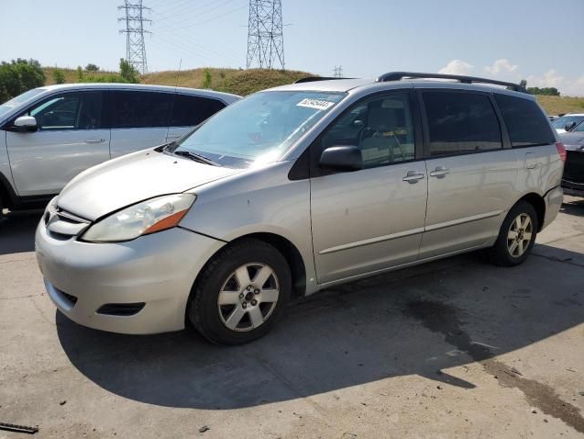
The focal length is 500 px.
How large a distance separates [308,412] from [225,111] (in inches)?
110

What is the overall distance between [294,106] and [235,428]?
240 centimetres

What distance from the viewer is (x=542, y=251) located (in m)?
5.80

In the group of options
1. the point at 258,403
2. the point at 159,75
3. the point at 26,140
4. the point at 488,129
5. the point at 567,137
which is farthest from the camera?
the point at 159,75

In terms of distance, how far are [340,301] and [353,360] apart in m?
0.94

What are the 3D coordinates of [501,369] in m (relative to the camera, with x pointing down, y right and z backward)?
(0.96, 1.35, -3.20)

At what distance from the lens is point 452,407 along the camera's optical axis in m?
2.78

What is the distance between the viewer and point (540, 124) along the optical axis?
5.14 m

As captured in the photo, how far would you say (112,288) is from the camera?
2845 millimetres

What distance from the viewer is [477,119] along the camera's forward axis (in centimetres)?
456

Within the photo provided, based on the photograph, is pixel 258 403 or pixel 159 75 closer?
pixel 258 403

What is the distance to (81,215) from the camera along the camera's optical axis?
3116 mm

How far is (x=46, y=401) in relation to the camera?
2688 mm

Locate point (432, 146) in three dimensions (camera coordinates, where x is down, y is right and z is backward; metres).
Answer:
(-0.60, 1.16, -4.11)

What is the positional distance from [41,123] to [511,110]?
17.4ft

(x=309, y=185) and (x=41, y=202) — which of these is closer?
(x=309, y=185)

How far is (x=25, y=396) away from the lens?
273 centimetres

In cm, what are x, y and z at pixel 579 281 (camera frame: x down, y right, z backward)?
(60, 281, -485)

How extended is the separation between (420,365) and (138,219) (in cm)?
199

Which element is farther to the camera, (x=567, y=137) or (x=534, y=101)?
(x=567, y=137)

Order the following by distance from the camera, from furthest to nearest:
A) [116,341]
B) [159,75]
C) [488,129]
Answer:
[159,75]
[488,129]
[116,341]

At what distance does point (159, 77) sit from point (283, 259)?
7611cm

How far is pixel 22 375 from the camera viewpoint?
292 cm
